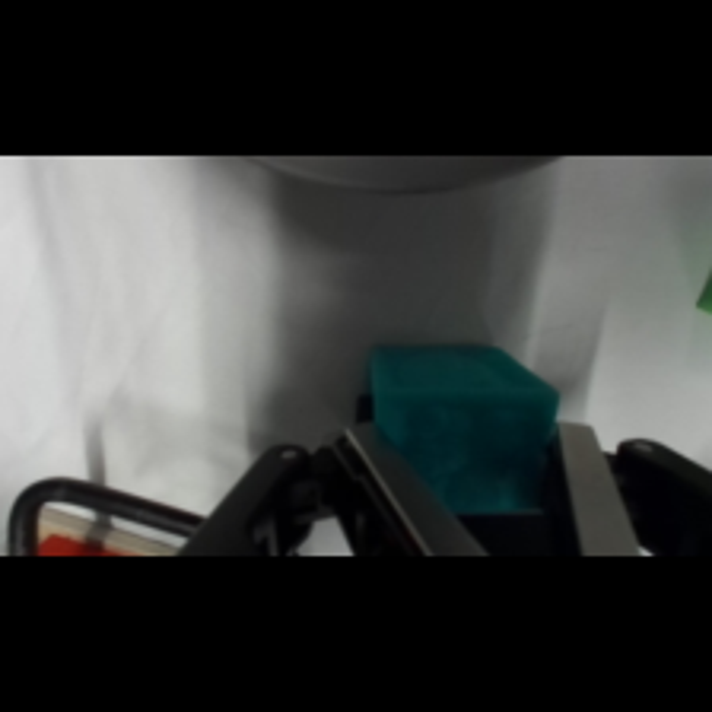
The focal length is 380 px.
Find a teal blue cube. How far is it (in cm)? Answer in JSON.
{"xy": [478, 427], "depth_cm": 11.2}
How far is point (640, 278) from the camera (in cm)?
15.6
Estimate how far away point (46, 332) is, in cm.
15.8
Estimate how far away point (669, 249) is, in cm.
15.3
